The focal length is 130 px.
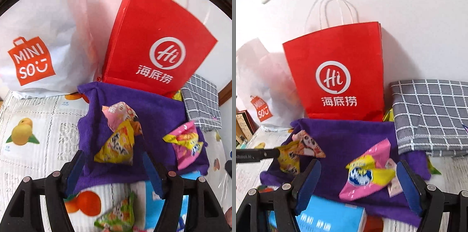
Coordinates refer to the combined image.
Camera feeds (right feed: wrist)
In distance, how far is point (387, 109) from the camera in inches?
13.75

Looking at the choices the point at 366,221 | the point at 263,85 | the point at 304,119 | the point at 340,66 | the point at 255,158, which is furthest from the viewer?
the point at 304,119

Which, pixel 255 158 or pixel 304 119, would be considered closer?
pixel 255 158

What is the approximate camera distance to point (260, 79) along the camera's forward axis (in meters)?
0.27

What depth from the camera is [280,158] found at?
0.23m

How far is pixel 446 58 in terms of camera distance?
277 mm

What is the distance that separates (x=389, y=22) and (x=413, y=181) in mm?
358

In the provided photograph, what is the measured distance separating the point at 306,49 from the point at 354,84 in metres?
0.14

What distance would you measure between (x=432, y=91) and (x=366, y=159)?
0.932 ft

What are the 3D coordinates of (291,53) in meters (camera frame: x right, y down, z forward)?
(-0.145, -0.152, 0.253)

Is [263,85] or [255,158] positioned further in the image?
[263,85]

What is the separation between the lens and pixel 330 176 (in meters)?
0.25

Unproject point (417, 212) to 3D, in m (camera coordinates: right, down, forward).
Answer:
(0.040, 0.058, 0.053)

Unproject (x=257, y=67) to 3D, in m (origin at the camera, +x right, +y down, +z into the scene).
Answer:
(-0.258, -0.139, 0.257)

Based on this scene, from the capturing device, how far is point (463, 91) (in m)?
0.28

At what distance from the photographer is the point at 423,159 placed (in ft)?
0.69

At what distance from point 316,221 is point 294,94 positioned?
13.56 inches

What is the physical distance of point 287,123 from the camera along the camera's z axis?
1.237 feet

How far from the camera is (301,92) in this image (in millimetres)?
324

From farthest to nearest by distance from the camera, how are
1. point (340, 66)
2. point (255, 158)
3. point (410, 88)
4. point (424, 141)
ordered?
point (410, 88), point (340, 66), point (424, 141), point (255, 158)

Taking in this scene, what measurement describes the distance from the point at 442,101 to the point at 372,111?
208 millimetres

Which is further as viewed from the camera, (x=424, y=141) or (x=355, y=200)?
(x=424, y=141)
